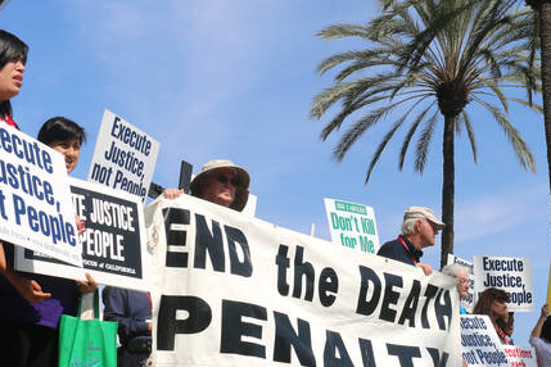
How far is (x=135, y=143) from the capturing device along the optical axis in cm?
758

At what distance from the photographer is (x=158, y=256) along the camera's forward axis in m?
4.96

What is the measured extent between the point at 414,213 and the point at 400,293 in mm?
658

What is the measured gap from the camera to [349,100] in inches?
869

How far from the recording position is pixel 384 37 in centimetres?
2145

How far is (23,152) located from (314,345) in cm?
235

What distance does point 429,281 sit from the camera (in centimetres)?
640

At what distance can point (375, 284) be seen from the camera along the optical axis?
238 inches

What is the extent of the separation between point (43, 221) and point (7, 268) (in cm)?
43

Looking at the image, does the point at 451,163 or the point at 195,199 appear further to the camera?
the point at 451,163

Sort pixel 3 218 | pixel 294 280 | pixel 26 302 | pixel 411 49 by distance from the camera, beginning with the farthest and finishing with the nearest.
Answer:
pixel 411 49 > pixel 294 280 > pixel 26 302 > pixel 3 218

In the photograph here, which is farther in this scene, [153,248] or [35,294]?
[153,248]

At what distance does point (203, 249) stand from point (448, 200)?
17.2 m

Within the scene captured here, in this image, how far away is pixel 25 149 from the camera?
397 centimetres

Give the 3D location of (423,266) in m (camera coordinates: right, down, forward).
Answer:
(1.10, 0.62, 6.39)

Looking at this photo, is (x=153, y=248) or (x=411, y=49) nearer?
(x=153, y=248)

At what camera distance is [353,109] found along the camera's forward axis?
72.7ft

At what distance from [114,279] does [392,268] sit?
221cm

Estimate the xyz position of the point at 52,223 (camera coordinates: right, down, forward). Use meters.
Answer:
(-1.00, 0.18, 4.00)

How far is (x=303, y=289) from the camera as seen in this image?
18.3 ft

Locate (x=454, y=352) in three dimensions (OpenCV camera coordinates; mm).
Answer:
(1333, 1263, 6373)

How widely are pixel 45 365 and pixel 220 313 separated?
995mm

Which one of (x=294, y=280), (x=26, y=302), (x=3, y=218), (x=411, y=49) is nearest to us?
(x=3, y=218)
